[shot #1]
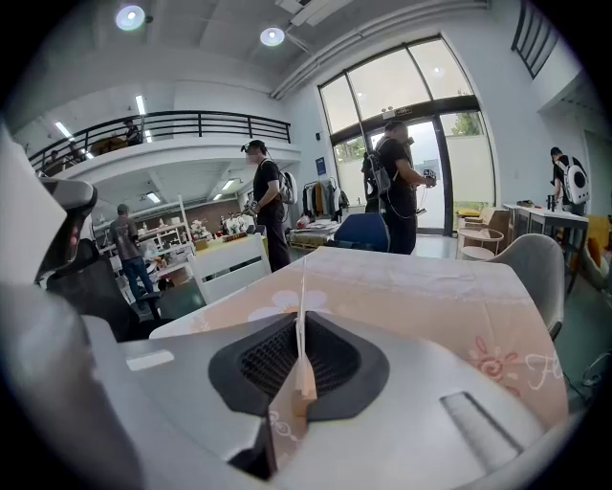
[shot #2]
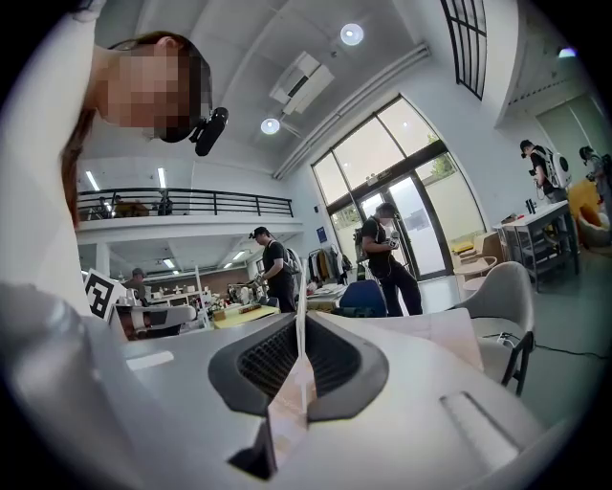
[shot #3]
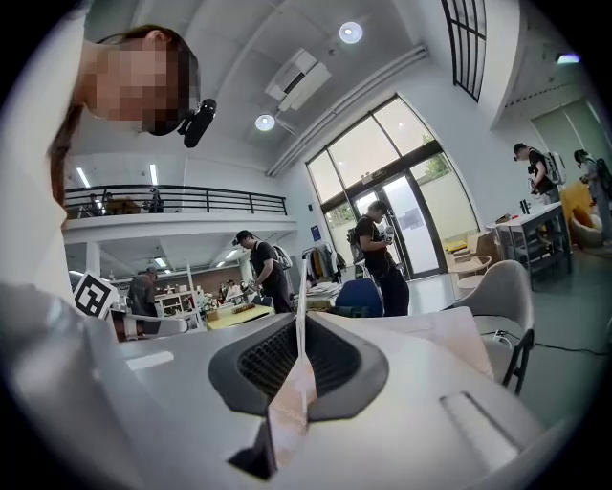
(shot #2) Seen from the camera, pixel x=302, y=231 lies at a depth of 16.0 ft.
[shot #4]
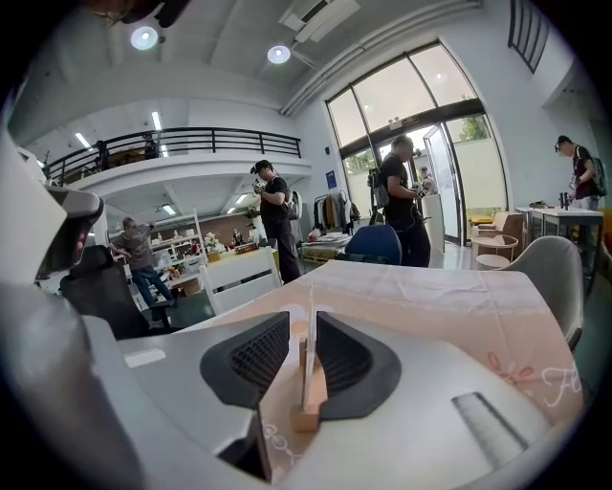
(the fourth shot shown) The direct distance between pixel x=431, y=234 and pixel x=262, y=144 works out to 15.4 ft.
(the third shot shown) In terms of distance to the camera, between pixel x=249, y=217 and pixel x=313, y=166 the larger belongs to pixel x=313, y=166.
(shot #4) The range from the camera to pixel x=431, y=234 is 8.3 ft.
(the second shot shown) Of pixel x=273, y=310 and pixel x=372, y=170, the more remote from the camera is pixel x=372, y=170.
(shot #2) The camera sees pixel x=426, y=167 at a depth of 8.1 ft.
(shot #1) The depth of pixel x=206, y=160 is 8.1 ft.
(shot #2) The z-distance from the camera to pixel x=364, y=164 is 11.5 ft.
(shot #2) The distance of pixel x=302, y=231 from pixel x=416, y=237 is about 11.1 ft.
